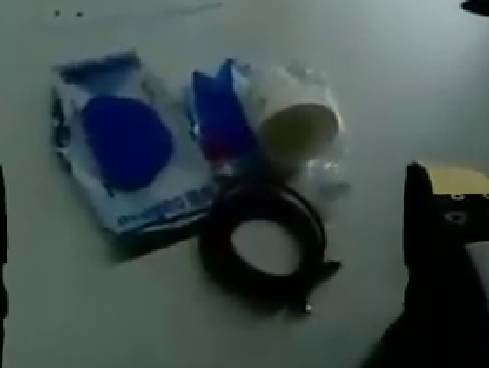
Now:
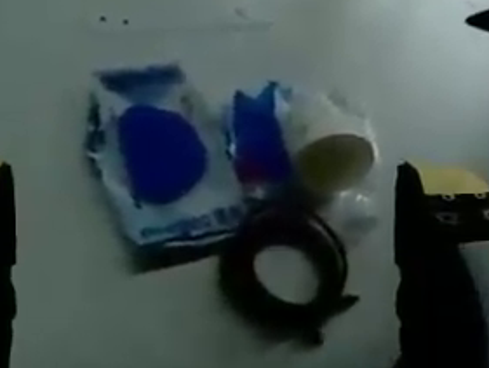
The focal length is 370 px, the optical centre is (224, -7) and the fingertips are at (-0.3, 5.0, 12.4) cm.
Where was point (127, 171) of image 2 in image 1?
[97, 162]
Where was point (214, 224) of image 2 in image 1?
[188, 205]
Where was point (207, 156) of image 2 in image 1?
[173, 139]
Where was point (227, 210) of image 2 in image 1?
[199, 190]
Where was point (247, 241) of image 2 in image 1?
[223, 219]
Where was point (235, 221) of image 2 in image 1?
[208, 201]
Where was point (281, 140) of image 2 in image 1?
[242, 115]
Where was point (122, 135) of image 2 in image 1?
[87, 127]
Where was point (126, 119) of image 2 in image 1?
[89, 111]
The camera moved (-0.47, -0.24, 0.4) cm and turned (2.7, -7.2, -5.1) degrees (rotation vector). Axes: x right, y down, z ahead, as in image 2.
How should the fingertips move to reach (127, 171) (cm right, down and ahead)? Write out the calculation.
Same point in image 1: (97, 162)
Lens distortion: too large to triangulate
Depth by eye ≈ 29.6 cm
Right of the camera ≈ -8.7 cm
Down from the camera ≈ 15.9 cm
Offset = (right, down, depth) - fingertips = (-8.7, 15.9, 29.6) - (-0.3, 5.0, 12.4) = (-8.4, 10.9, 17.2) cm
Between the fingers? no
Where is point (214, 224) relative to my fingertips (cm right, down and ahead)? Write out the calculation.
Same point in image 1: (188, 205)
Lens distortion: too large to triangulate
Depth by eye ≈ 26.1 cm
Right of the camera ≈ -0.8 cm
Down from the camera ≈ 18.8 cm
Offset = (right, down, depth) - fingertips = (-0.8, 18.8, 26.1) - (-0.3, 5.0, 12.4) = (-0.5, 13.8, 13.7) cm
Between the fingers? no
